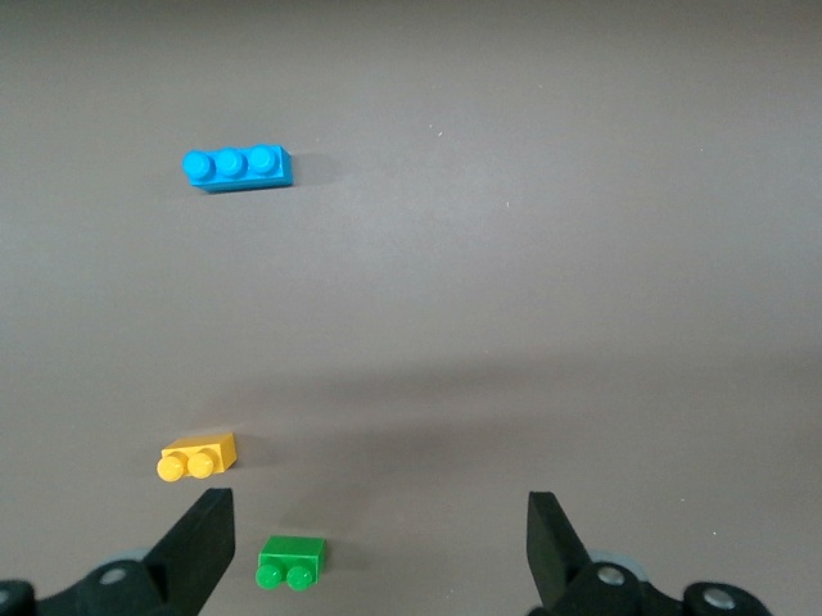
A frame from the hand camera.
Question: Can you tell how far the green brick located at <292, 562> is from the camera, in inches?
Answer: approximately 20.3 inches

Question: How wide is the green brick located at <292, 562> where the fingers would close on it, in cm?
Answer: approximately 6.7 centimeters

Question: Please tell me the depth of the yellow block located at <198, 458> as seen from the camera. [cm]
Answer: approximately 49.7 centimeters

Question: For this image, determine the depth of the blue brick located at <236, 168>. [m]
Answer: approximately 0.475 meters

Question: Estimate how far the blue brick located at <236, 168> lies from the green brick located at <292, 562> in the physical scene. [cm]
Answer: approximately 40.4 centimeters

